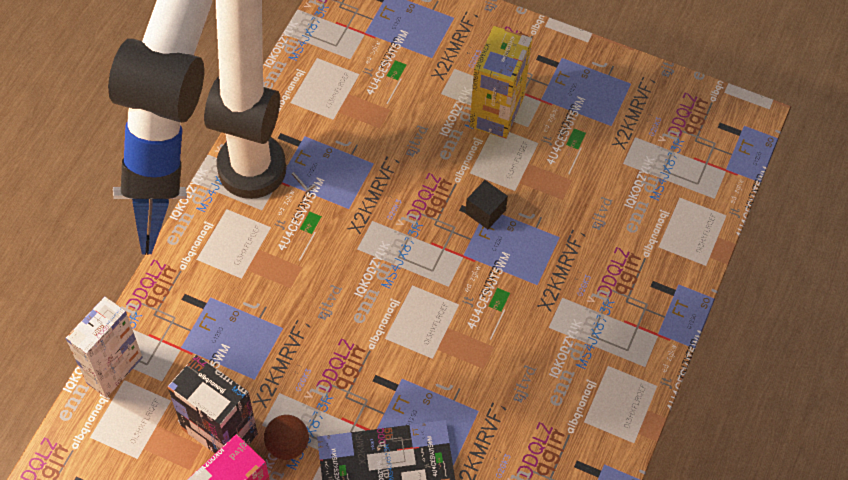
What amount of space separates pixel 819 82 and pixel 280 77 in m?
1.55

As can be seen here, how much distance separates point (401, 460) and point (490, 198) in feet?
1.50

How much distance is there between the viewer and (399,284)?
7.711ft

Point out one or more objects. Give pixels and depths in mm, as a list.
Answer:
- box [105, 347]: 2145 mm

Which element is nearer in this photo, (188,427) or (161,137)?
(161,137)

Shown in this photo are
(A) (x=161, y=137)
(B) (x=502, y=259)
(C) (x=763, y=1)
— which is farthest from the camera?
(C) (x=763, y=1)

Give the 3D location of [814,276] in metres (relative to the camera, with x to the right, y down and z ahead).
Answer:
(0.866, 0.081, 3.269)

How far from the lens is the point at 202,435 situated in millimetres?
2170

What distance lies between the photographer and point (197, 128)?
11.245 ft

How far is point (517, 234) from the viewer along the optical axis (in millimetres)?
2398

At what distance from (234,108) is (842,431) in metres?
1.56

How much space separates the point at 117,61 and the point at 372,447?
28.34 inches

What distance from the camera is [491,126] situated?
247.0cm

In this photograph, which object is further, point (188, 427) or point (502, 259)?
point (502, 259)

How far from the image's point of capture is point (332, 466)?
7.184ft

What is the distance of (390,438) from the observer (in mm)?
2213

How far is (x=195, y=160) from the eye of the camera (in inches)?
133.29

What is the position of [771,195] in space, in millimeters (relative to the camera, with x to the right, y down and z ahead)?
(794, -102, 3368)
